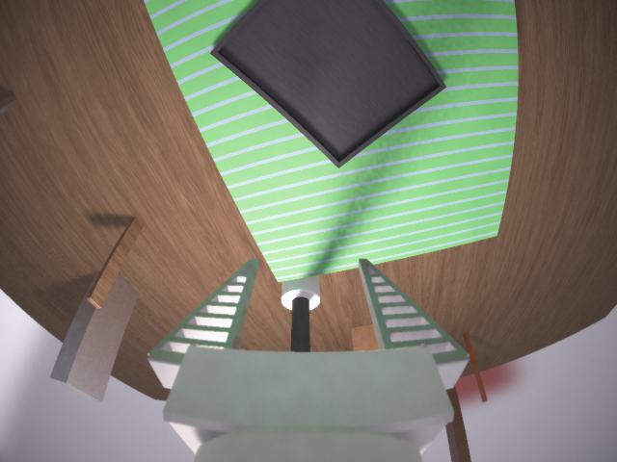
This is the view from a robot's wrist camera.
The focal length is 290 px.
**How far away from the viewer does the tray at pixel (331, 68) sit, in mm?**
334 millimeters

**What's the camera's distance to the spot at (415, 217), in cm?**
50.8 centimeters

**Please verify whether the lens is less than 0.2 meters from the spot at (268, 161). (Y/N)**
N

